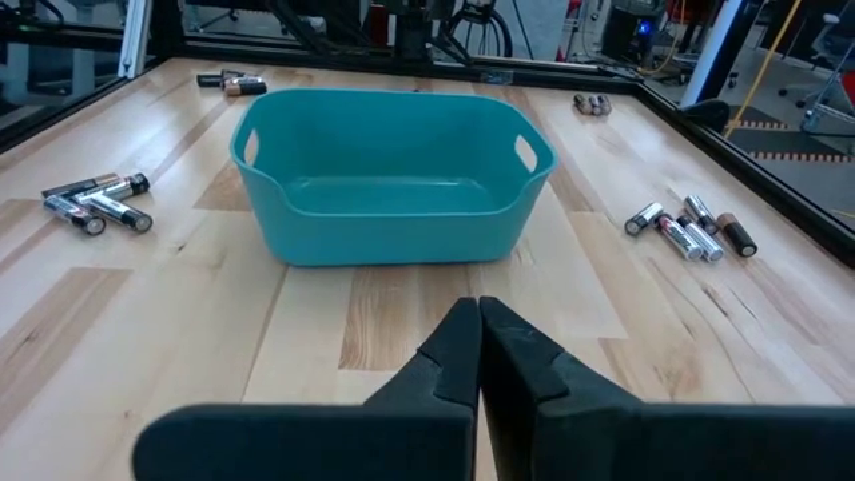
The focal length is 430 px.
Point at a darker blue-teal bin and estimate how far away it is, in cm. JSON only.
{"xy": [390, 181], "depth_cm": 39.9}
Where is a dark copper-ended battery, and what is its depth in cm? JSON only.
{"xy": [743, 245], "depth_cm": 35.2}
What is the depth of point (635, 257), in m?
0.34
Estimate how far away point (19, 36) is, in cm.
62.3
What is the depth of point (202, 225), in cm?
32.0
